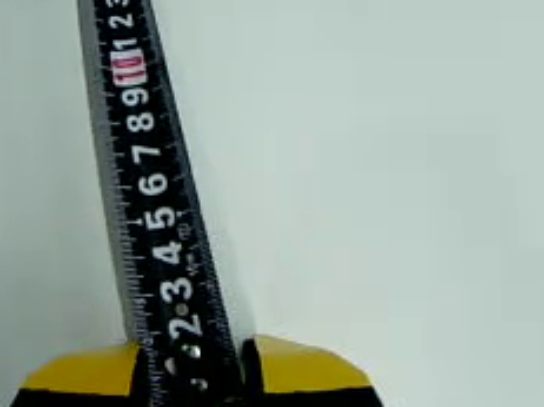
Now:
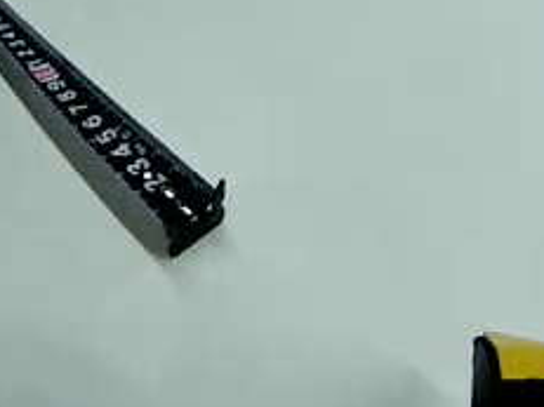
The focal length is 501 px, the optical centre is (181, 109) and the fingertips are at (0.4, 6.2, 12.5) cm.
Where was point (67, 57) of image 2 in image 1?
[159, 47]
